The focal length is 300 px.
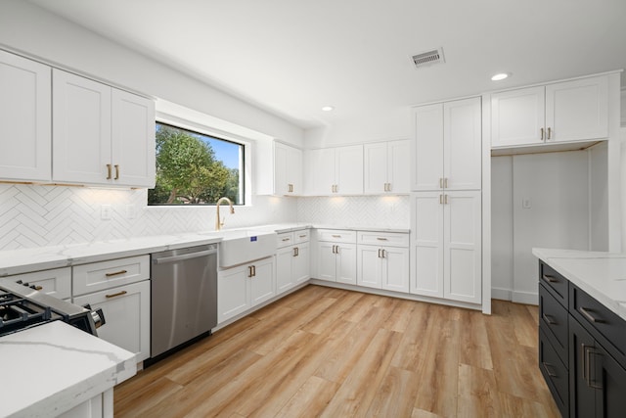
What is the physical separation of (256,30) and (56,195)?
2.02 meters

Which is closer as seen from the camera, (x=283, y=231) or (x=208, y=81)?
(x=208, y=81)

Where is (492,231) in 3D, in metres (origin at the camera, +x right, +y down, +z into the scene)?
(2.36, 0.30, 3.90)

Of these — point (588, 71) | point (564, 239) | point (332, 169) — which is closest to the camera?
point (588, 71)

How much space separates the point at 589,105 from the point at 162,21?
3.93 m

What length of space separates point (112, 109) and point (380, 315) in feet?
10.8

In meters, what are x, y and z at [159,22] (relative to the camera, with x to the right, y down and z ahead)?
(-1.09, -1.34, 2.12)

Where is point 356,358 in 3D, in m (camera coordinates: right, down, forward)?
(0.36, 1.24, 2.46)

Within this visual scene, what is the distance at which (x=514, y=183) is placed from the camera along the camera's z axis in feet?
12.4

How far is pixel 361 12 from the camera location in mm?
2037

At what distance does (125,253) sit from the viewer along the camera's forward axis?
7.00 feet

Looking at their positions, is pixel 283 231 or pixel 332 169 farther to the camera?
pixel 332 169

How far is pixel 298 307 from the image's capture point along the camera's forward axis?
12.0ft

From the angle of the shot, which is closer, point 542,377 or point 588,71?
point 542,377

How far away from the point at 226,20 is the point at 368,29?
104 centimetres

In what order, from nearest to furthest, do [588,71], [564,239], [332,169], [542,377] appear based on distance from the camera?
[542,377] < [588,71] < [564,239] < [332,169]

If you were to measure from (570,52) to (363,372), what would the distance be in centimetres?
317

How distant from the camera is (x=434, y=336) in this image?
9.42 feet

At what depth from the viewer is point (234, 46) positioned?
8.02ft

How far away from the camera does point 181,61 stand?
2664 millimetres

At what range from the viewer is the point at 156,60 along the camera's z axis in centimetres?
264

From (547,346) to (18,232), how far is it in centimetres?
372

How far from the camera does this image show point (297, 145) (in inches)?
191
